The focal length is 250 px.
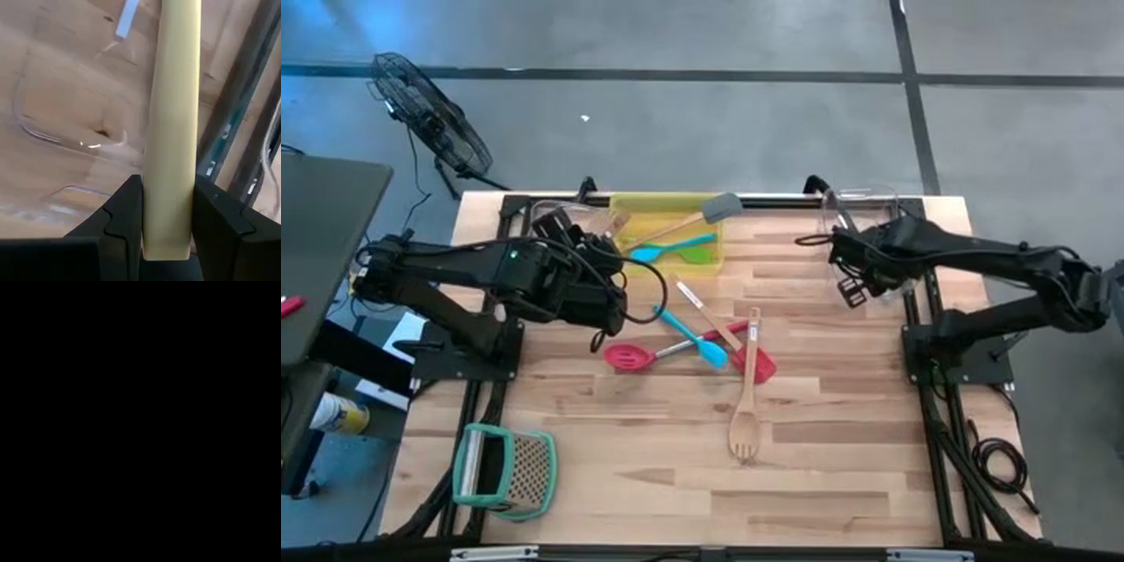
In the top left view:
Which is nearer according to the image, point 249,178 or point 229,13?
point 229,13

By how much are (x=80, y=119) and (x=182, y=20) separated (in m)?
0.130

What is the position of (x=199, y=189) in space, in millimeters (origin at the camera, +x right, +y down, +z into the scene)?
(20, 17, 87)

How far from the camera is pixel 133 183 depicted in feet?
0.311

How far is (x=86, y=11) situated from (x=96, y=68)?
1.73 inches

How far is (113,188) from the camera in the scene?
230 millimetres

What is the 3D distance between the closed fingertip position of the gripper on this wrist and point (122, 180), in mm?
127

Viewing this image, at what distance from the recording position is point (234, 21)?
23.9 cm

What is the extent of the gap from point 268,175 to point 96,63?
0.206 m

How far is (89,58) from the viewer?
0.202m

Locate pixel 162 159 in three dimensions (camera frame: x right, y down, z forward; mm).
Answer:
(8, 7, 91)

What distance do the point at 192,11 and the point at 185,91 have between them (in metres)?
0.034

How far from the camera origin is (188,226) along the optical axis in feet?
0.295

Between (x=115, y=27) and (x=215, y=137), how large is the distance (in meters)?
0.136

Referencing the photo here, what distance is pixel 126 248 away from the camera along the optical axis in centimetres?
5.9

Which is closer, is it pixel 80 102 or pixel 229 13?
pixel 80 102

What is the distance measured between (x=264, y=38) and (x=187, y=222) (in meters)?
0.224

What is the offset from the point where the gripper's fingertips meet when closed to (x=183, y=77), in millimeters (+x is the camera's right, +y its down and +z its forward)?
(5, -43, -13)

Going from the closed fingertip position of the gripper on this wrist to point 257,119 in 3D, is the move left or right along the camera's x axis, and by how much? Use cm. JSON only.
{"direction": "right", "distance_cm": 10.7}

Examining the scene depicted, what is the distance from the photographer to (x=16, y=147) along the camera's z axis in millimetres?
197

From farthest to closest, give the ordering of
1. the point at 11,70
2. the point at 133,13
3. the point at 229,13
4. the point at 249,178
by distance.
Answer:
the point at 249,178
the point at 229,13
the point at 133,13
the point at 11,70

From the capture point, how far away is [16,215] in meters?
0.205

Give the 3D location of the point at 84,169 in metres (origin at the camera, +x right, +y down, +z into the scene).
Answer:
(-0.048, 0.024, 0.218)

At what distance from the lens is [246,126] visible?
25.3 centimetres

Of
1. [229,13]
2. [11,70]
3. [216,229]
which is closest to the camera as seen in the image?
[216,229]

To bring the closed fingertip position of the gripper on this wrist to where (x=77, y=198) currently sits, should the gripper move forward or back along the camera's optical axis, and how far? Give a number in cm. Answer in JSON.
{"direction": "forward", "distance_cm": 11.1}

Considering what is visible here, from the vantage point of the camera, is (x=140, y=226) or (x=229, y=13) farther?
(x=229, y=13)
